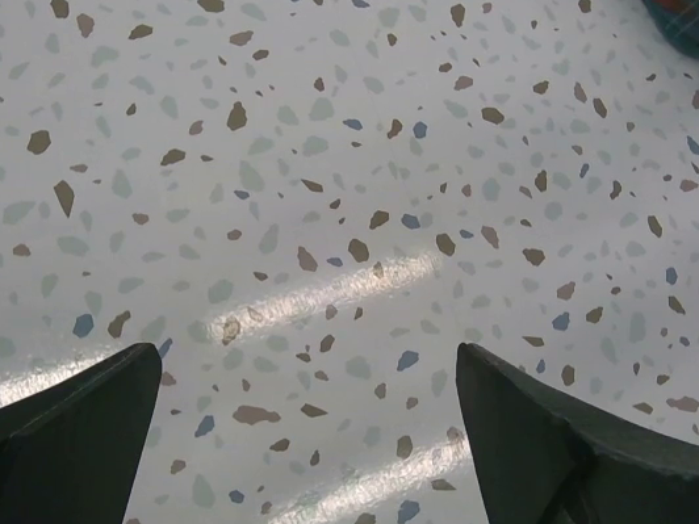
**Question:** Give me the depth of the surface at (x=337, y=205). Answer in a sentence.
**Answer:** From where the picture was taken, the surface at (x=337, y=205) is about 15.5 in away.

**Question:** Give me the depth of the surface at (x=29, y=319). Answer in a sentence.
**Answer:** From where the picture was taken, the surface at (x=29, y=319) is about 12.7 in away.

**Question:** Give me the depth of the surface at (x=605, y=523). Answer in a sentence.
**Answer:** From where the picture was taken, the surface at (x=605, y=523) is about 2.8 in away.

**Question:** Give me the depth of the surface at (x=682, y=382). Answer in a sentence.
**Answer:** From where the picture was taken, the surface at (x=682, y=382) is about 16.7 in away.

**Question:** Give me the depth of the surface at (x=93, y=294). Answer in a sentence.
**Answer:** From where the picture was taken, the surface at (x=93, y=294) is about 13.2 in away.

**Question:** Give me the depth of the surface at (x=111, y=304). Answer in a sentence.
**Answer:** From where the picture was taken, the surface at (x=111, y=304) is about 13.3 in away.

